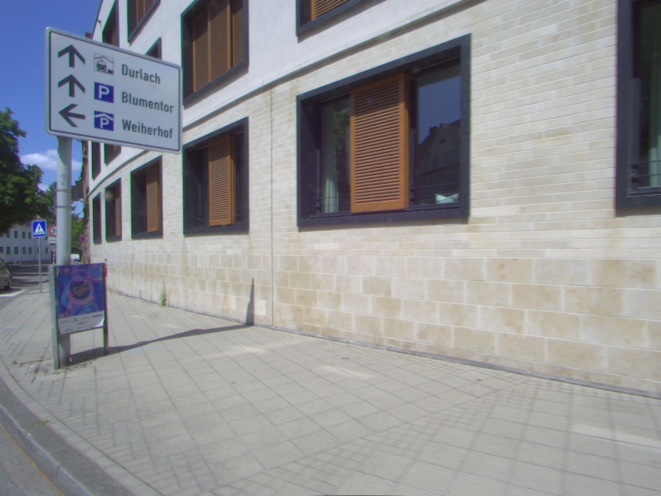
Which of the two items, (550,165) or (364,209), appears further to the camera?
(364,209)

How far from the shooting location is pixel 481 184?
4.62 m

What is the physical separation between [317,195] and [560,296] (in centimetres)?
407

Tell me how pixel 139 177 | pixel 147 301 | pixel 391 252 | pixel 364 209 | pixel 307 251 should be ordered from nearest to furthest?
pixel 391 252
pixel 364 209
pixel 307 251
pixel 147 301
pixel 139 177

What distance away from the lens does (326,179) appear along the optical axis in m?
7.13

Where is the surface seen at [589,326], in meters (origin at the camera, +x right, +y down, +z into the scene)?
(2.57, 0.75, 3.86)

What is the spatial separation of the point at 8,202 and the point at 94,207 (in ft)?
113

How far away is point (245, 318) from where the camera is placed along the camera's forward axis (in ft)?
26.3

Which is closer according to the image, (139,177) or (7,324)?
(7,324)

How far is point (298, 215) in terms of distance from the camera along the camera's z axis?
680 cm

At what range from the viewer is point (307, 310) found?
665 centimetres

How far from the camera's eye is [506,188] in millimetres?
4427

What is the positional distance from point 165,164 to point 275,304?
6.00 meters

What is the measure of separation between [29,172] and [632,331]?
5802 cm

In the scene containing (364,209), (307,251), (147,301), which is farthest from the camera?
(147,301)

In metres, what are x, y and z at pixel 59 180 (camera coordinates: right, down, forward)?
(-3.46, -0.83, 5.44)

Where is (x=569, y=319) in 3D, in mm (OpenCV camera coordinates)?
(2447, 699, 3990)

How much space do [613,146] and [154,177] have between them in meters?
11.8

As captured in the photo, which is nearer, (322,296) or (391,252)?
(391,252)

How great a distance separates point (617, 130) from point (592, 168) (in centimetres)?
38

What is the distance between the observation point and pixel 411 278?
5.27 metres

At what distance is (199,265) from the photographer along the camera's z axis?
953cm

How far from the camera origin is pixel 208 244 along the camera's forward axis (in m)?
9.16
